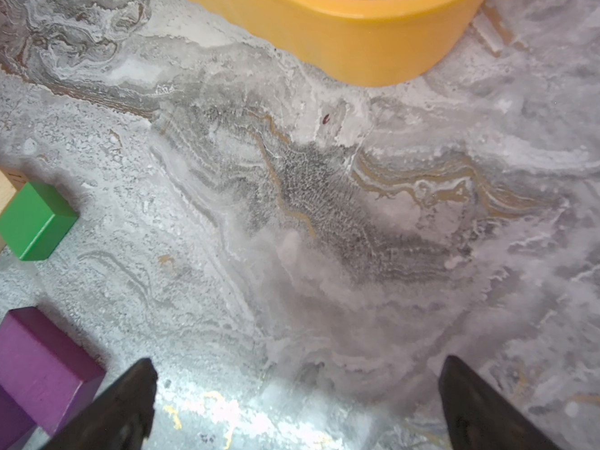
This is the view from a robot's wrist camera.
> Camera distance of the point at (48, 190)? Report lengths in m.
roughly 0.169 m
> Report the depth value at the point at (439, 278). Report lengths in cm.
roughly 13.5 cm
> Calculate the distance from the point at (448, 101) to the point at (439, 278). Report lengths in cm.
roughly 7.6 cm
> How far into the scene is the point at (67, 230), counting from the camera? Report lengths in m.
roughly 0.171 m
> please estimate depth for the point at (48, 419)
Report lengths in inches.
roughly 5.8 in
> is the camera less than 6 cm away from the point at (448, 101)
no
